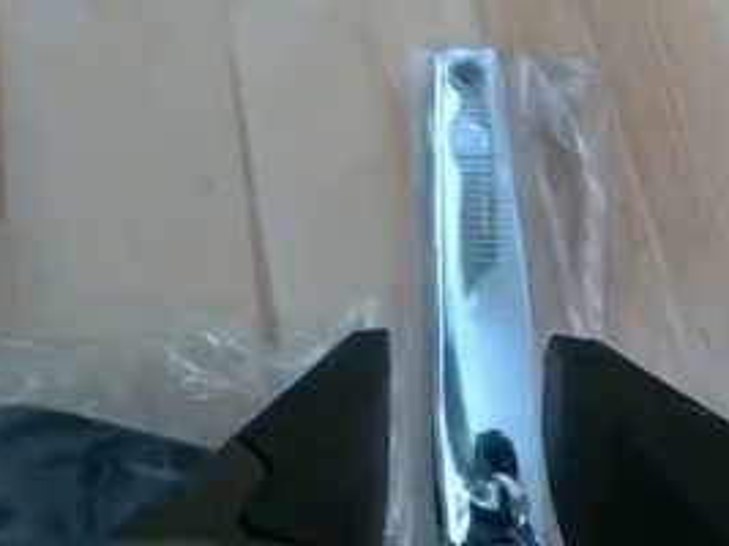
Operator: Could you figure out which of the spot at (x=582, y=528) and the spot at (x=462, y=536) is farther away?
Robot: The spot at (x=462, y=536)
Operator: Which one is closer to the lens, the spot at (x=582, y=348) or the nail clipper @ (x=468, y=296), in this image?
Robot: The spot at (x=582, y=348)
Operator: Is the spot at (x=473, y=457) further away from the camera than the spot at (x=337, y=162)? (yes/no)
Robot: No
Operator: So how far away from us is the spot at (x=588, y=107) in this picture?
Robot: Approximately 14.7 cm
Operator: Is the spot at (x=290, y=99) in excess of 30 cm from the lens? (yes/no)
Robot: No
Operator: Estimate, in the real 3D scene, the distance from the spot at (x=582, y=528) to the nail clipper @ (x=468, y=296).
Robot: Approximately 4.9 cm
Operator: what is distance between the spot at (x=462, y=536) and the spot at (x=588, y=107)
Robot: Approximately 7.2 cm
